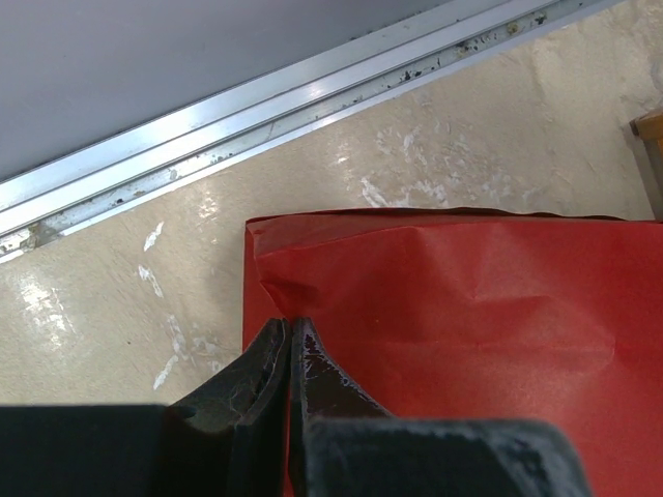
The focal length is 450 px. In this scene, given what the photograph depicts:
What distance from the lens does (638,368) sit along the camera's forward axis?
0.664 ft

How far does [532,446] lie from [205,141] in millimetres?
222

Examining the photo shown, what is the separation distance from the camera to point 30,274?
192 mm

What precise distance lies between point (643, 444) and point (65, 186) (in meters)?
0.297

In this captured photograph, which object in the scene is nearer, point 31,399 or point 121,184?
point 31,399

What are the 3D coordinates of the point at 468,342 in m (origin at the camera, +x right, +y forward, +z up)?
(0.056, 0.186, -0.039)

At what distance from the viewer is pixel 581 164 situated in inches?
9.55

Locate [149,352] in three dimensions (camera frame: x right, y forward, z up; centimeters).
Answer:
(-8.4, 20.3, -4.8)

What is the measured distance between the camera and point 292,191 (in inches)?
8.39

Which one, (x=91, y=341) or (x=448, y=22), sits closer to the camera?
(x=91, y=341)

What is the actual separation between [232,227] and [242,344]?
0.183 ft

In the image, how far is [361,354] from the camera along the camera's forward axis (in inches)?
6.99

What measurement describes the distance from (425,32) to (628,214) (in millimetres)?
151

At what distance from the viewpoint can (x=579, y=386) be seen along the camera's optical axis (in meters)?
0.199

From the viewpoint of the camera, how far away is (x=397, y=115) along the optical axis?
222 millimetres

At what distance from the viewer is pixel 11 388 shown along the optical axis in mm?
192

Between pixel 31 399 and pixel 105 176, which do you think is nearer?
pixel 31 399

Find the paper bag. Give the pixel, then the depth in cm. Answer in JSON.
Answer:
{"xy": [511, 331], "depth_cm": 18.9}
